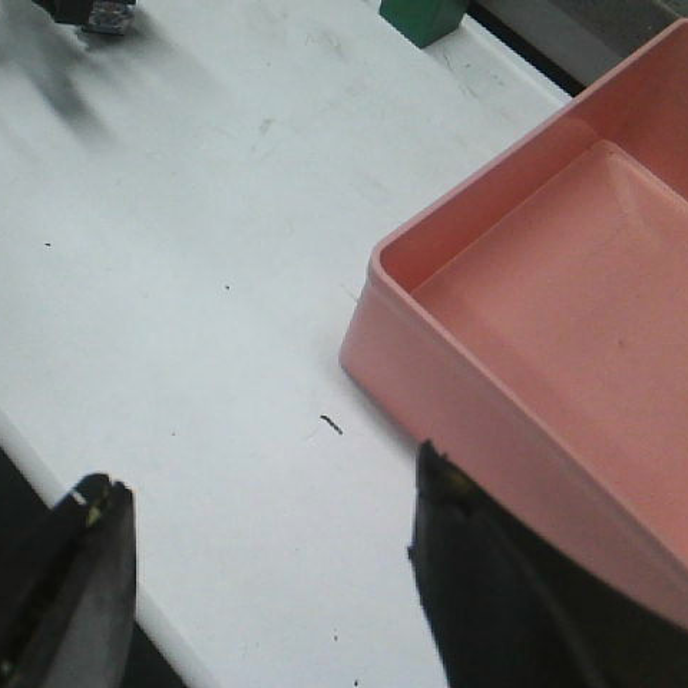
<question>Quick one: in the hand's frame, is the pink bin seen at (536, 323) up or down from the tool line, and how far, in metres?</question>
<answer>down: 0.080 m</answer>
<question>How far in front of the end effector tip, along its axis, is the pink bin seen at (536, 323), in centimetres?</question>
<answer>31.4 cm</answer>
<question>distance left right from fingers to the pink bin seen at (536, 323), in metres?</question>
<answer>right: 0.167 m</answer>
